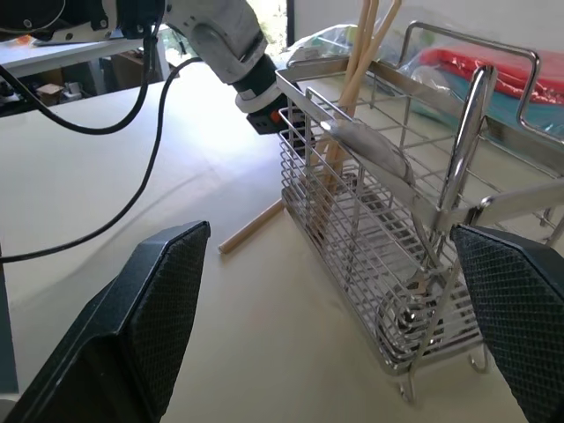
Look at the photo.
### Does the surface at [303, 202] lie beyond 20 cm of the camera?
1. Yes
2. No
1.

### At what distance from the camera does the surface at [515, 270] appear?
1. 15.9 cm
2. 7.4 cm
2.

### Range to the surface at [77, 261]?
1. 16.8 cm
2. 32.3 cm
2.

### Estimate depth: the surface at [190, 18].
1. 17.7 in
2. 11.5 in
2.

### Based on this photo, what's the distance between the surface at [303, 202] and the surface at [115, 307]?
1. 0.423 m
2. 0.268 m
2.

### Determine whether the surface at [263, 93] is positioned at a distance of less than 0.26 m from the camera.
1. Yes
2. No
2.

